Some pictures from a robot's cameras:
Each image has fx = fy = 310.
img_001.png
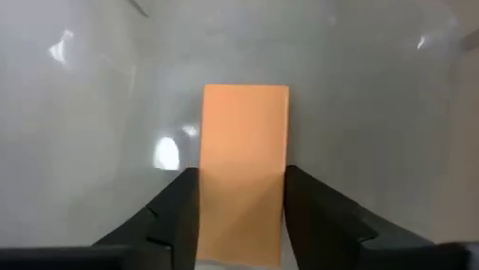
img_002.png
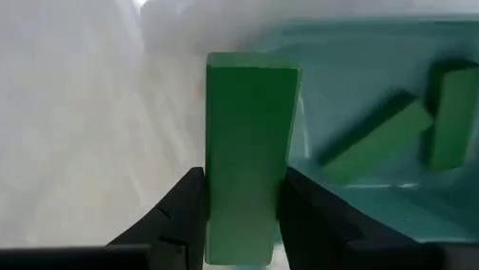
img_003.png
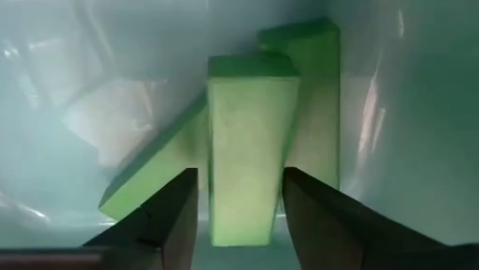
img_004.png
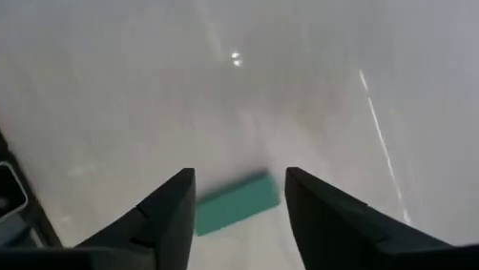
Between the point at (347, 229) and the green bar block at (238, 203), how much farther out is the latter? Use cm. 17.5 centimeters
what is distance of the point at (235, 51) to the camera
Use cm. 23.0 centimeters
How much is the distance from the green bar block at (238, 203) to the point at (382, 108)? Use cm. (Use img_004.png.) 12.7 centimeters
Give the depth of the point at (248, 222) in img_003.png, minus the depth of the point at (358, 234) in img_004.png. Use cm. 4.8 centimeters
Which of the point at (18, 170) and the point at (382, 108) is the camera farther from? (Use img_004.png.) the point at (18, 170)
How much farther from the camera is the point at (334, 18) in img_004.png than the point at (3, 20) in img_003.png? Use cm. 11.2 centimeters
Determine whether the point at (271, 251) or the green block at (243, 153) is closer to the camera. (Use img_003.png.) the green block at (243, 153)
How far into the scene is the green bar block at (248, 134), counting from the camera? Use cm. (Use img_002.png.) 9.1 centimeters
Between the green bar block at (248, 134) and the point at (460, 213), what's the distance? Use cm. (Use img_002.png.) 22.5 centimeters
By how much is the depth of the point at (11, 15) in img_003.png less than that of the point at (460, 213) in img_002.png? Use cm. 13.5 centimeters
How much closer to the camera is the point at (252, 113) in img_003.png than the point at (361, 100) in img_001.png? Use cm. 2.8 centimeters
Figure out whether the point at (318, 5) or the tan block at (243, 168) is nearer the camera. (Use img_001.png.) the tan block at (243, 168)
